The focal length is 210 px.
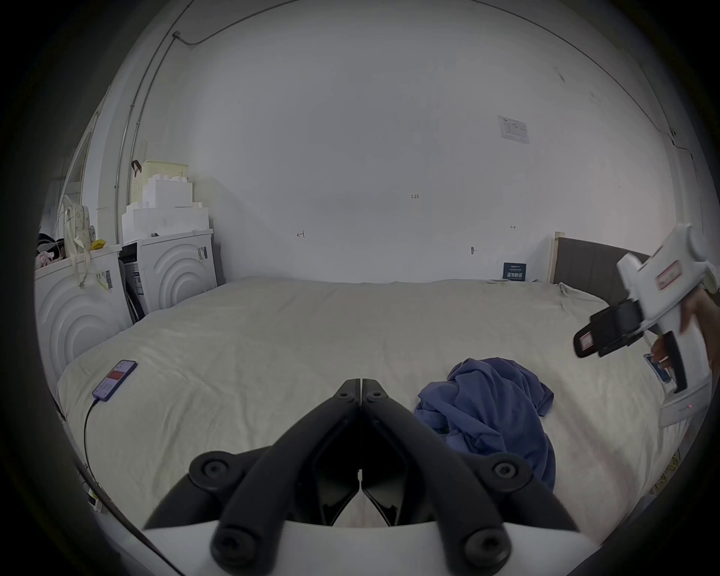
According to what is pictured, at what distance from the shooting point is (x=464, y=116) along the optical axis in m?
0.865

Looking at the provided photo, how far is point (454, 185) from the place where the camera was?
1.003m

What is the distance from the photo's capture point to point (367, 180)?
105.4cm

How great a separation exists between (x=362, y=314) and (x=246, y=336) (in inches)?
14.55

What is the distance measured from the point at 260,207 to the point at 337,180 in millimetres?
508

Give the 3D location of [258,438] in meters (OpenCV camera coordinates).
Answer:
(-0.152, 0.223, 0.242)

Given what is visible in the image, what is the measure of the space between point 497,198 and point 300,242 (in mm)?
1178

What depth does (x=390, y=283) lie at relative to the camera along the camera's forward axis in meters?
1.174

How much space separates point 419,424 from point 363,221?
1130 mm

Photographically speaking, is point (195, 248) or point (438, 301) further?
point (195, 248)

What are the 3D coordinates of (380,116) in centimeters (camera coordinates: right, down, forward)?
(11.0, -96.7, 93.4)

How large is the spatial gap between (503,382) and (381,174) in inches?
43.18

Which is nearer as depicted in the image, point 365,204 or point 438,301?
point 438,301

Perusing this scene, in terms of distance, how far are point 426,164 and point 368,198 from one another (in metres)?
0.380

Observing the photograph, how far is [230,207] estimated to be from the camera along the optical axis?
117.6cm

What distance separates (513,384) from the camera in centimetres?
23.7

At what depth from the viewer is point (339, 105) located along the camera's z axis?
0.931 metres

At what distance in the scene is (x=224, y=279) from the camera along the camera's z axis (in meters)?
1.324

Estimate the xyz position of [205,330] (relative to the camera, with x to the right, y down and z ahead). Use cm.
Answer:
(-47.8, 12.9, 53.6)

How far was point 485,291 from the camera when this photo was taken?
888mm

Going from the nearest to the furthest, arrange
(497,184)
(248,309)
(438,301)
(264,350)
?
(264,350)
(248,309)
(438,301)
(497,184)

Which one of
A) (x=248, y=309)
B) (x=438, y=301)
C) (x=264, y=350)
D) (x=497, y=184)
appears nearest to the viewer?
(x=264, y=350)

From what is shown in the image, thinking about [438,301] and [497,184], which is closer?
[438,301]
